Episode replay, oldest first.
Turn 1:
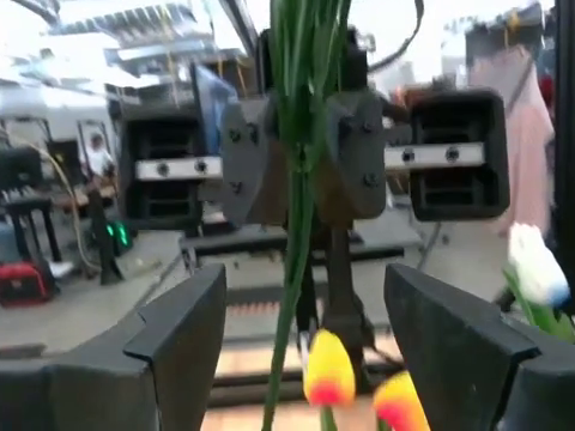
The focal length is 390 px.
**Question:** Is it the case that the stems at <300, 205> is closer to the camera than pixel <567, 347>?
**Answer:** No

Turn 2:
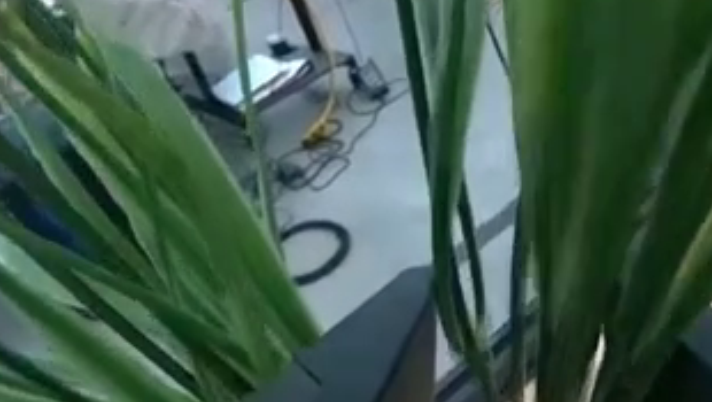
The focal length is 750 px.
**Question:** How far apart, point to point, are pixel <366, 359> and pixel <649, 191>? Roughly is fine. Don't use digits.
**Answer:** Three centimetres

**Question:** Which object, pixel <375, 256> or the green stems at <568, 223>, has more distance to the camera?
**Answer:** Pixel <375, 256>

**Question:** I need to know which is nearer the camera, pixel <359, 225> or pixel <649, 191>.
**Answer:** Pixel <649, 191>

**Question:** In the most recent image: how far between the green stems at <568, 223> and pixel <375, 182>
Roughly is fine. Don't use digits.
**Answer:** Two hundred twenty-nine centimetres

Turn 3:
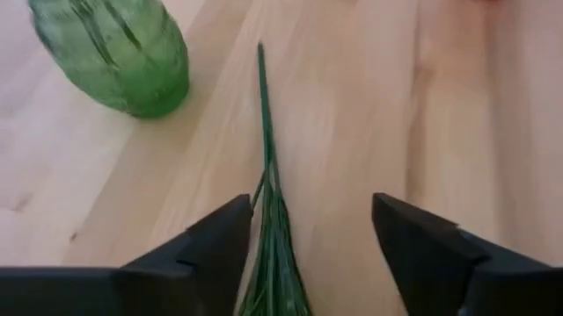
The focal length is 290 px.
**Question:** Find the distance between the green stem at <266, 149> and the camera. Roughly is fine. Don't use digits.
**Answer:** Nineteen centimetres

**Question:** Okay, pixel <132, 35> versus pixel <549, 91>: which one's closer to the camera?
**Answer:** Pixel <132, 35>

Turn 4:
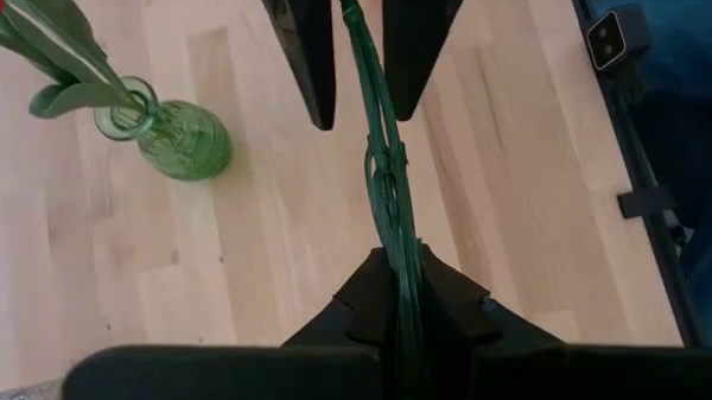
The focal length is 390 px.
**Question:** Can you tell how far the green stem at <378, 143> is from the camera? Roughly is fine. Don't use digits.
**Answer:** Eleven centimetres

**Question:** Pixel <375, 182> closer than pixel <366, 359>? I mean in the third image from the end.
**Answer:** No

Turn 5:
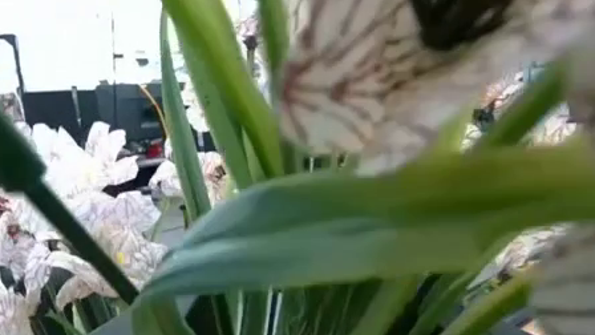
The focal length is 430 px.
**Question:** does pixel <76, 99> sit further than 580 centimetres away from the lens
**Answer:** No

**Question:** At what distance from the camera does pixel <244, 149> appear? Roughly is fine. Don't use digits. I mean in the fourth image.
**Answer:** Forty-two centimetres

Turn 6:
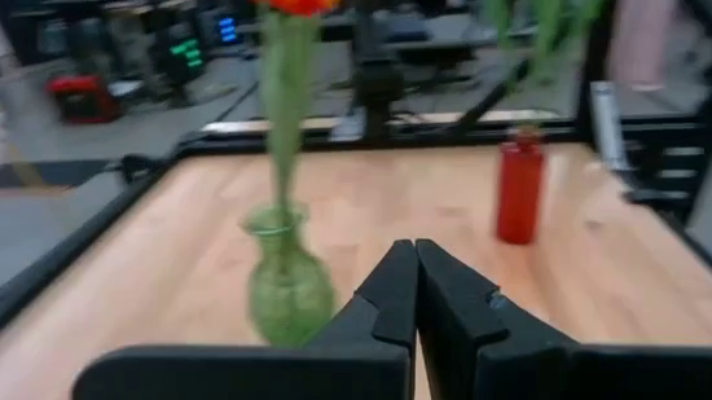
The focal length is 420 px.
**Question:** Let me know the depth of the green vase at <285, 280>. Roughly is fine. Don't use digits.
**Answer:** Thirty-four centimetres

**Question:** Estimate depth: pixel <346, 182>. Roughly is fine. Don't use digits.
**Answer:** Sixty-seven centimetres

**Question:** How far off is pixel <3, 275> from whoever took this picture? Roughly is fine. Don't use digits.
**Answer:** One hundred ninety-four centimetres

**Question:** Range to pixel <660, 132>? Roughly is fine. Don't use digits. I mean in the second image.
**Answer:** Seven centimetres

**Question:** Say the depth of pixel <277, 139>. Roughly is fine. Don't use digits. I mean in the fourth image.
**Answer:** Forty-two centimetres

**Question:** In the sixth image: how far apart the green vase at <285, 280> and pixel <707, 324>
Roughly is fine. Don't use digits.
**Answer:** Thirty-eight centimetres

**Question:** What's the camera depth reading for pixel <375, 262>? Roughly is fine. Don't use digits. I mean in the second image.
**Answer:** One hundred ninety-nine centimetres

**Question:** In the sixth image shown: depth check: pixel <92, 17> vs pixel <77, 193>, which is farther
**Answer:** Pixel <92, 17>

